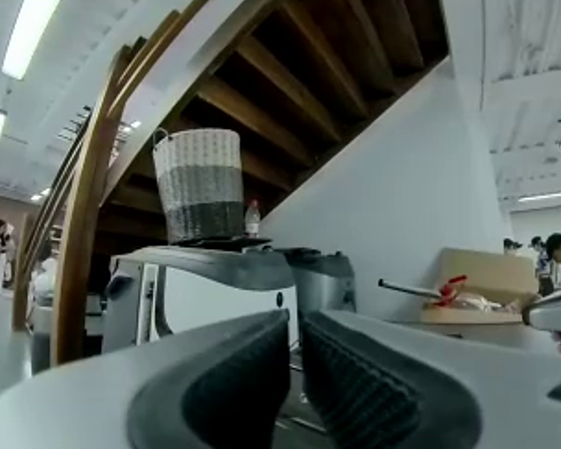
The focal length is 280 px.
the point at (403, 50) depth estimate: 1539 millimetres
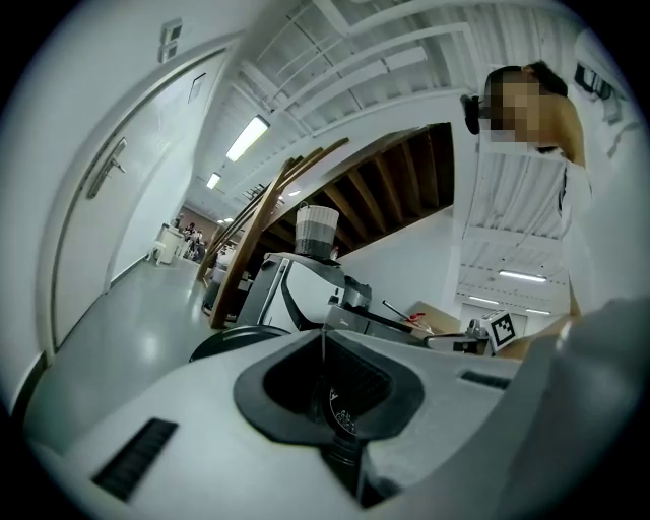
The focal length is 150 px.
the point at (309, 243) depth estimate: 1239 millimetres
